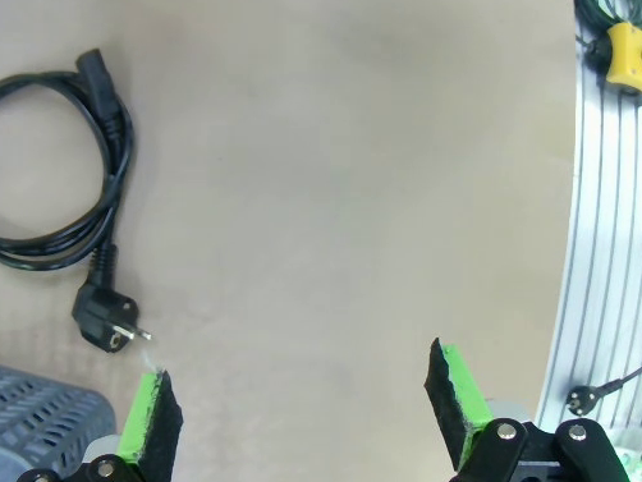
Operator: How far back from the lens is the spot at pixel column 237, row 304?
Robot: Estimated at 293mm.
Operator: How far back from the lens is the spot at pixel column 325, row 64?
Robot: Estimated at 297mm.
Operator: How far back from the lens is the spot at pixel column 581, row 173?
Robot: Estimated at 469mm.
Operator: How far back from the lens is the spot at pixel column 49, row 266?
Robot: Estimated at 262mm.
Operator: How far back from the lens is the spot at pixel column 310, row 457?
Robot: Estimated at 298mm.
Operator: How far back from the lens is the spot at pixel column 604, row 155?
Robot: Estimated at 471mm.
